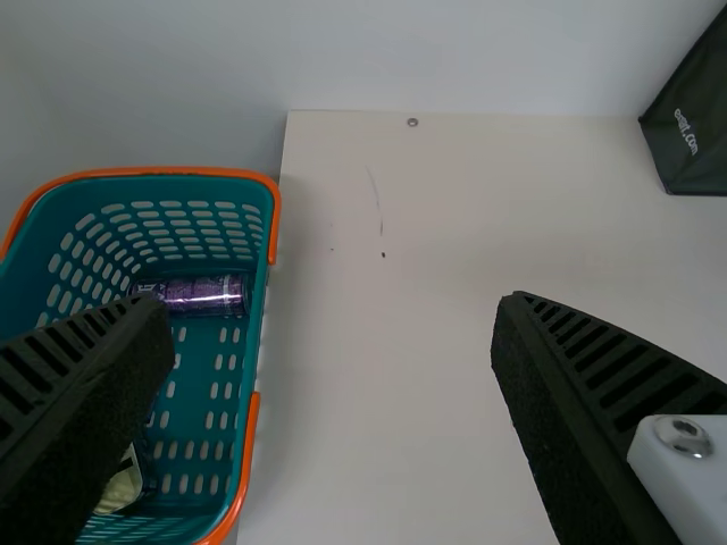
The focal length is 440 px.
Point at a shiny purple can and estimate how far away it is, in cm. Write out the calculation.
Pixel: (225, 294)
Endpoints: (191, 278), (192, 316)
Apparent size = sqrt((192 - 191)^2 + (316 - 278)^2) = 38 px
True size ≈ 4.9 cm
Distance from the camera = focal length * true size / apparent size = 440 * 4.9 / 38 = 56.7 cm
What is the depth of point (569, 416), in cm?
7.5
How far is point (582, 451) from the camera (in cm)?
6.8
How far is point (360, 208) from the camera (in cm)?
53.5
